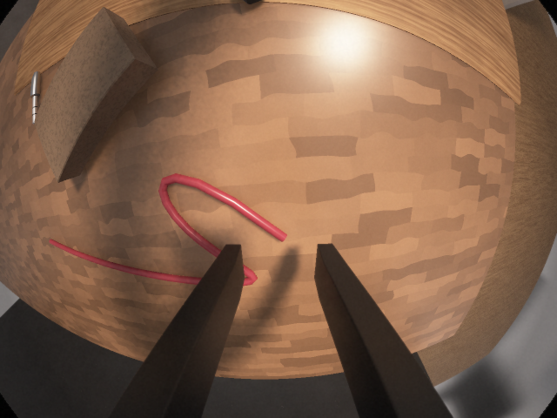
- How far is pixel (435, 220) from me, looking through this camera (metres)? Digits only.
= 0.12
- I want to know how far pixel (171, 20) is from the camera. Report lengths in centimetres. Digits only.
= 8
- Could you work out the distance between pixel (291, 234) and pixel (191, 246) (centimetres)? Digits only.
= 7
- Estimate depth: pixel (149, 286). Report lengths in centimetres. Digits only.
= 14
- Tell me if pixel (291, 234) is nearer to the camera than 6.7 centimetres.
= nope
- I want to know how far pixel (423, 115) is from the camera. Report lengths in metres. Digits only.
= 0.10
